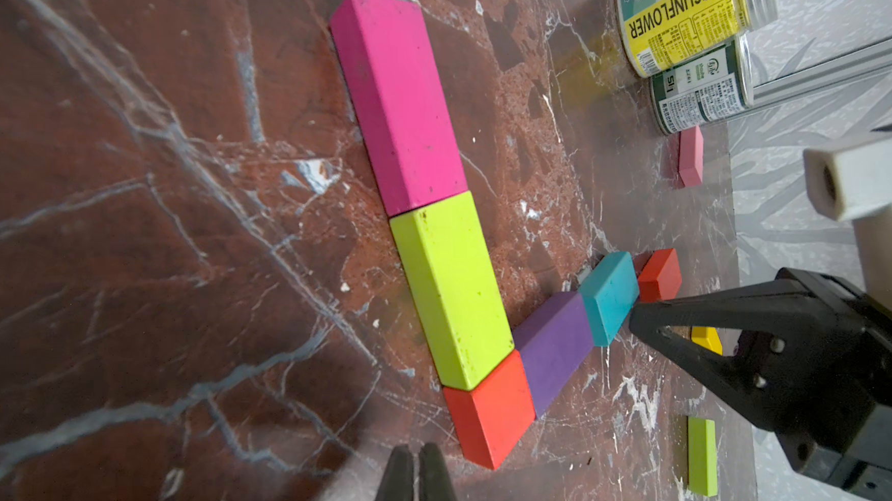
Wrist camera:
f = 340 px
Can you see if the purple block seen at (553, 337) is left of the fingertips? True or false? False.
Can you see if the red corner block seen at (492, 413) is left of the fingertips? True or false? False.
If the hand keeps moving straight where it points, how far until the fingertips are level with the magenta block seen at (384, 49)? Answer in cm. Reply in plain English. 5.7 cm along the approach axis.
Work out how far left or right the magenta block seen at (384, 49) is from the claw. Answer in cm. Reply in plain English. 1.0 cm to the left or so.
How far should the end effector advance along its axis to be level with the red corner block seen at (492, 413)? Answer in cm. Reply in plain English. Around 2.5 cm forward.
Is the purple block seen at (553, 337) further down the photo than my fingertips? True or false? False.
